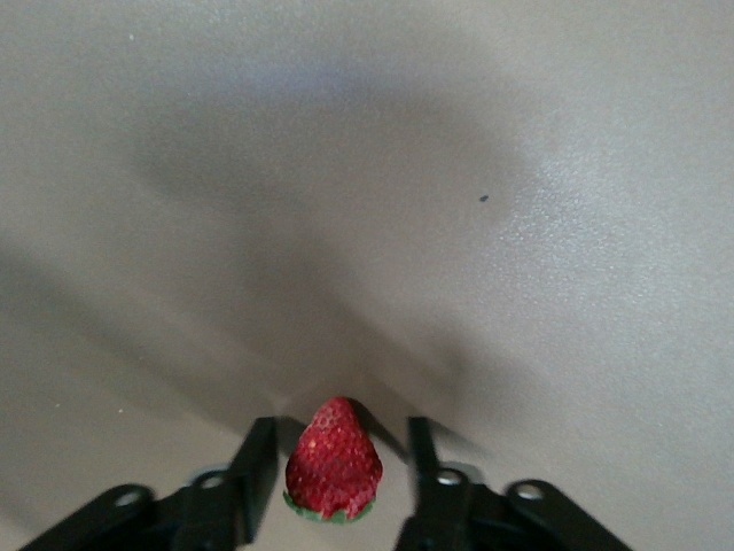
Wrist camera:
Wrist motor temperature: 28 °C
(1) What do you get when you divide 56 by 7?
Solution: Dividing 56 by 7 gives 8.
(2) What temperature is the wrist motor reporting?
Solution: 28 °C
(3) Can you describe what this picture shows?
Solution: A piece of fruit with a green leafy end sits on a plain pale surface between two black gripper fingers, with soft shadows around it.
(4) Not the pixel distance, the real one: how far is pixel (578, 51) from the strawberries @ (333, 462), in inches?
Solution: 5in.
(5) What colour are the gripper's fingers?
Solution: The gripper's fingers are black.
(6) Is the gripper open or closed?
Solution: It is open.
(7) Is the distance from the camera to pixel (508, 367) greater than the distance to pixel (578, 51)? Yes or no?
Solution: Yes.
